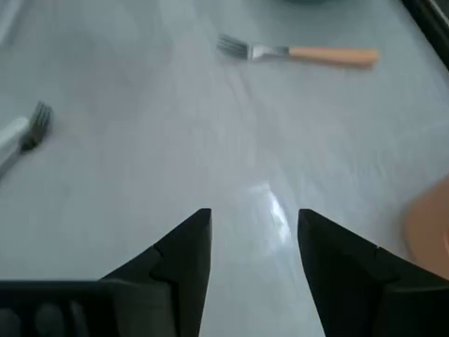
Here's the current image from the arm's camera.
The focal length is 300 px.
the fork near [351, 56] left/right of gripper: right
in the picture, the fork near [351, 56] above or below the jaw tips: above
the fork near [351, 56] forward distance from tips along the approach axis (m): 0.31
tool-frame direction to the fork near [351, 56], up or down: up
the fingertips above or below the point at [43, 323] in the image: above
